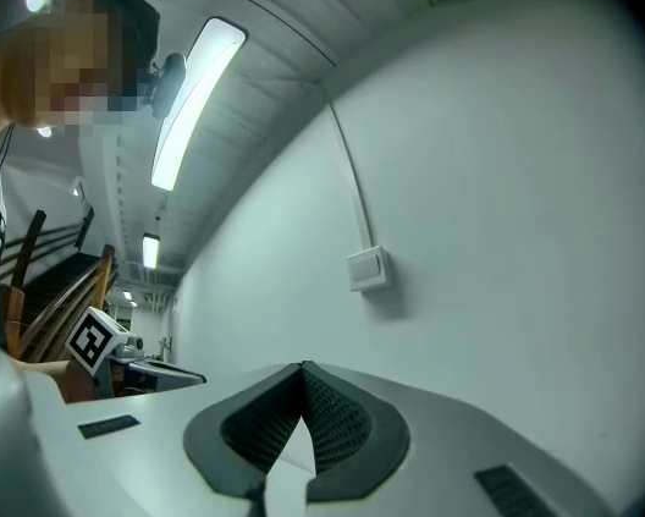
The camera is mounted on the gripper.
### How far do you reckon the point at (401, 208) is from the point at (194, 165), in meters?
1.746 m

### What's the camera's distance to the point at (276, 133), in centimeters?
113.2 cm

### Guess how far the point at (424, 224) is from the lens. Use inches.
15.1 in

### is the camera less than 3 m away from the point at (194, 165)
yep

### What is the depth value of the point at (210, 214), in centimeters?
197.0 cm

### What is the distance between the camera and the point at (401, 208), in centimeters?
42.9 cm

